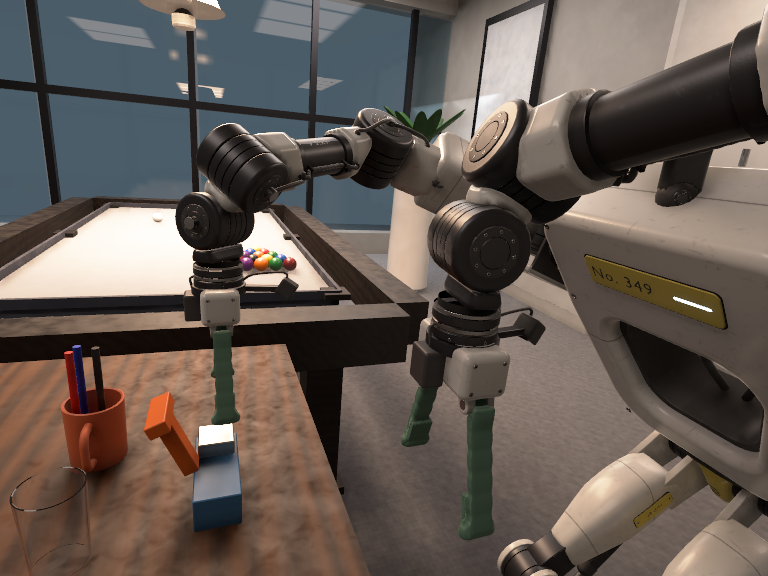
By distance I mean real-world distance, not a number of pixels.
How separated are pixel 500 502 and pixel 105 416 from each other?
155.1cm

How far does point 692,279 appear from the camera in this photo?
535 millimetres

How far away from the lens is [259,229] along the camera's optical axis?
2.691m

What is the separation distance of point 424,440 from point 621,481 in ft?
1.912

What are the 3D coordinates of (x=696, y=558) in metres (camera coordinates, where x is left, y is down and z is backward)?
(-0.511, 0.442, -0.734)

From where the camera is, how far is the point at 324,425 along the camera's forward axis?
1642mm

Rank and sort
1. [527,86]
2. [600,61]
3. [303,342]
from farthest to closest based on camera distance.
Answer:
[527,86] > [600,61] > [303,342]

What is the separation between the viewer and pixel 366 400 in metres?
2.408

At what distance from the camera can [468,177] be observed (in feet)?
1.249

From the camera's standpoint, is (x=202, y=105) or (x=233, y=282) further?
(x=202, y=105)

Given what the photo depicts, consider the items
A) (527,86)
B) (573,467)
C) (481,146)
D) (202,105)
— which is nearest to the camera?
(481,146)

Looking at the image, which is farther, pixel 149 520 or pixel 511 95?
pixel 511 95

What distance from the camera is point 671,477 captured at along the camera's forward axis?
0.867 m

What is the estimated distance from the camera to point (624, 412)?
8.229 ft

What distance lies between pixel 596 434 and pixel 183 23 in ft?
10.092

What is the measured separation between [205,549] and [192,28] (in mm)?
2737

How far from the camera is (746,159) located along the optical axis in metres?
2.345

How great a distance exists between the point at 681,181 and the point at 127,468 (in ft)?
2.867

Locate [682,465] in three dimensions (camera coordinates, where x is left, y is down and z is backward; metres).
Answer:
(-0.579, 0.345, -0.871)

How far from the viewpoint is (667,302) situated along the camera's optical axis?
0.596 metres

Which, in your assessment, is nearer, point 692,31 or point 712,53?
point 712,53

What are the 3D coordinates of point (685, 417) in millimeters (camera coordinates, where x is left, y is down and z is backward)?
(-533, 229, -794)

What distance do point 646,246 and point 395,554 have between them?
1349 mm
